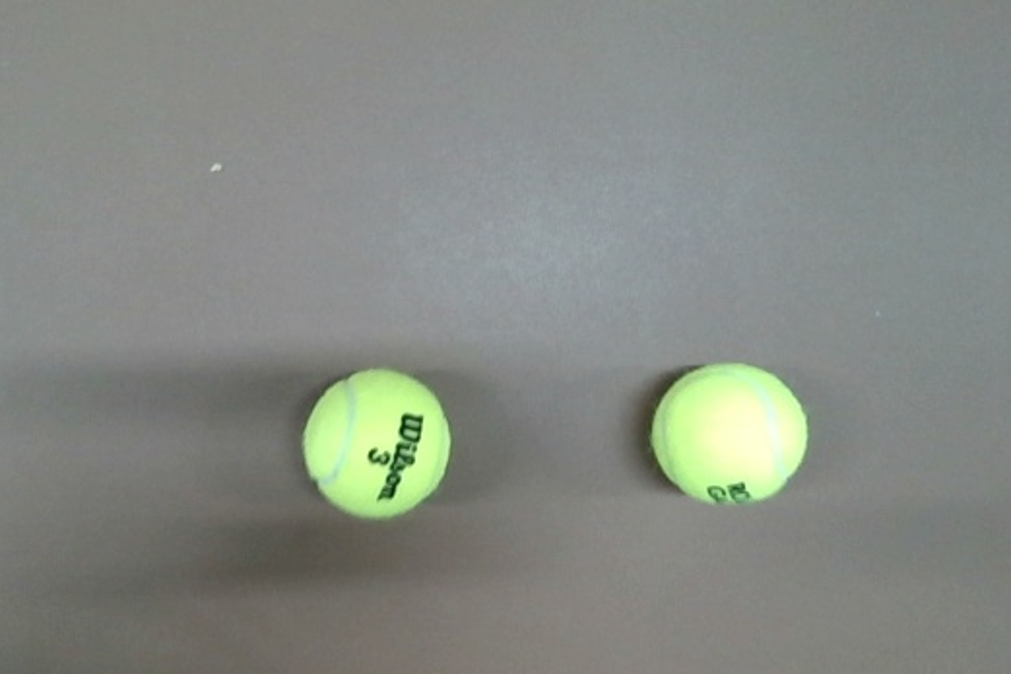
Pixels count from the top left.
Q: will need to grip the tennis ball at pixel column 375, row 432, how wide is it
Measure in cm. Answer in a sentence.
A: Side to side, the width of the tennis ball at pixel column 375, row 432 is about 6.7 cm.
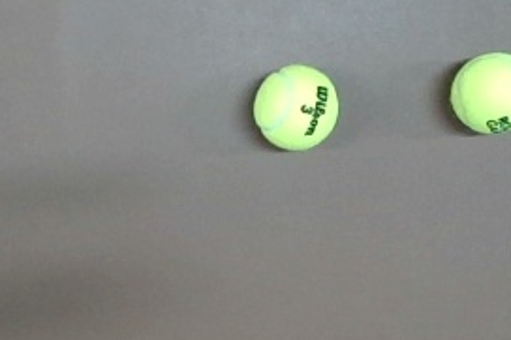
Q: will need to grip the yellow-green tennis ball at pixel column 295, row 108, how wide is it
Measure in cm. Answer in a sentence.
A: Side to side, the width of the yellow-green tennis ball at pixel column 295, row 108 is about 6.6 cm.
